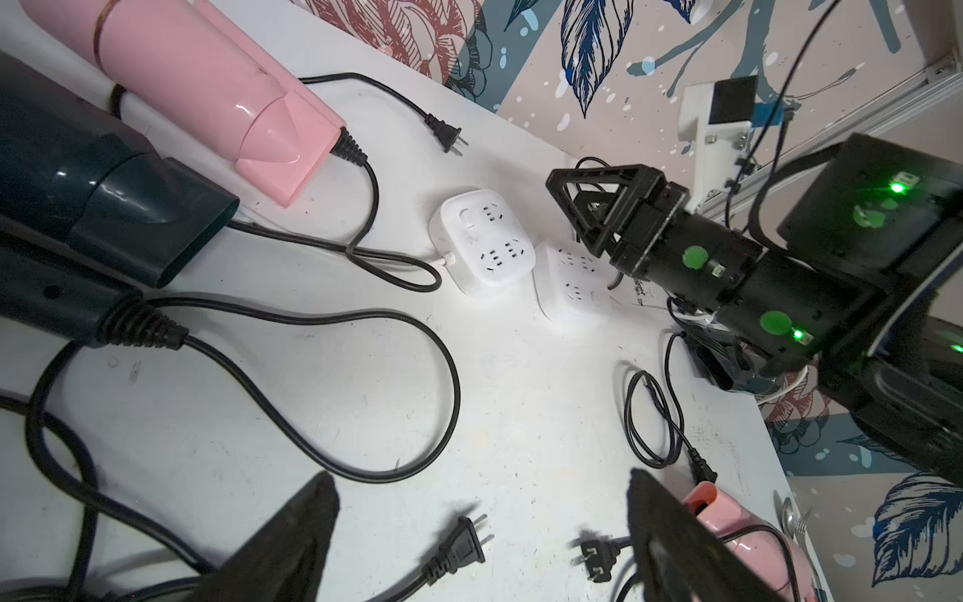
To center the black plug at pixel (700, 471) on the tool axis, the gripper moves 273 mm right and 282 mm down.
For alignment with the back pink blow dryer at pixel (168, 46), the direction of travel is left.
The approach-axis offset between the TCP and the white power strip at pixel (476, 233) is 257 mm.
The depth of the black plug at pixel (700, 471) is 416 mm.
